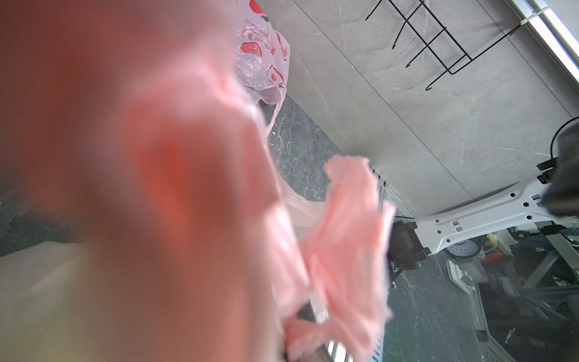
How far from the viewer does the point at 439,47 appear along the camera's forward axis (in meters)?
0.49

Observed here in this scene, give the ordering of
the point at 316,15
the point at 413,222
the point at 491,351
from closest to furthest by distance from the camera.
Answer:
the point at 413,222
the point at 316,15
the point at 491,351

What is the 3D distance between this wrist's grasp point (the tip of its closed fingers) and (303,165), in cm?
45.3

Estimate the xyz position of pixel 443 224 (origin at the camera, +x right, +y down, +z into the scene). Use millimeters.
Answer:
(276, 86, 361)

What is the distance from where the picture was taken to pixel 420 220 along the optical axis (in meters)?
0.39

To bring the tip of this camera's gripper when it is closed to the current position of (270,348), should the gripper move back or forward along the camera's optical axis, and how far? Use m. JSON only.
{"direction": "back", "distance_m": 0.037}

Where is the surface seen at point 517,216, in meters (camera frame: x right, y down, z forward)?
(0.340, 0.062, 0.301)

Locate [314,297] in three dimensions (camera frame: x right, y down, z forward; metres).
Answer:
(0.016, 0.072, 0.124)

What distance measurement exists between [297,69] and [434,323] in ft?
2.60

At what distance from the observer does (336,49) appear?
59.0 cm

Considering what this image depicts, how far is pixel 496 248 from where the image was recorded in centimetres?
77.7

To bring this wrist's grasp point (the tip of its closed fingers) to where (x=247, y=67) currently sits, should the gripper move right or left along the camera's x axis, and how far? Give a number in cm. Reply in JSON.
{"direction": "left", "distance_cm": 10.4}

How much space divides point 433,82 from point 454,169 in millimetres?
271

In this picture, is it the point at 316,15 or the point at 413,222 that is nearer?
the point at 413,222

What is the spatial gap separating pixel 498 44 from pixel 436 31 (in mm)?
129

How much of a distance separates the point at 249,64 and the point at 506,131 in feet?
2.24

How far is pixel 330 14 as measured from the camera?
1.810ft

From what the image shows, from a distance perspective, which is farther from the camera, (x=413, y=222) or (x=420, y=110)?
(x=420, y=110)

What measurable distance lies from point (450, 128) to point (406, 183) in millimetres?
215

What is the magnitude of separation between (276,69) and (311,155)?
238 millimetres

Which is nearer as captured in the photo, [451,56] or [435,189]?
[451,56]

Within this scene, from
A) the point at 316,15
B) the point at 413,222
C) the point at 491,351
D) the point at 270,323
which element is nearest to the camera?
the point at 270,323

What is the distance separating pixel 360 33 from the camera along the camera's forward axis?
543mm

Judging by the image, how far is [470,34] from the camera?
1.492ft

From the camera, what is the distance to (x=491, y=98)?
0.50 m

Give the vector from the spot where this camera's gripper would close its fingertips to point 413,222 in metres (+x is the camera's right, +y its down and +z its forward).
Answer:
(0.243, 0.040, 0.299)

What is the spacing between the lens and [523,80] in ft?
1.50
